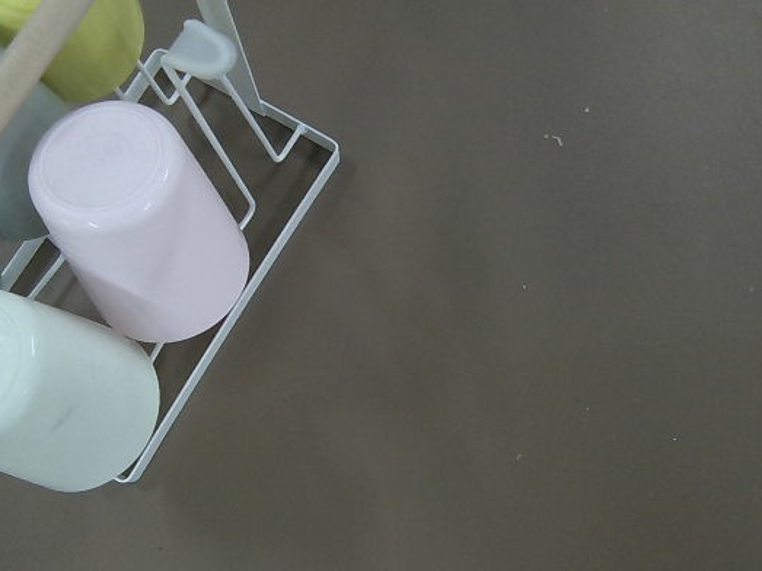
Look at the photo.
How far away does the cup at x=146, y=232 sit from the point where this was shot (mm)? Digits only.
245
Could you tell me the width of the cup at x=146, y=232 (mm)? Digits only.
61
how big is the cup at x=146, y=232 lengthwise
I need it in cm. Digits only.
10.1
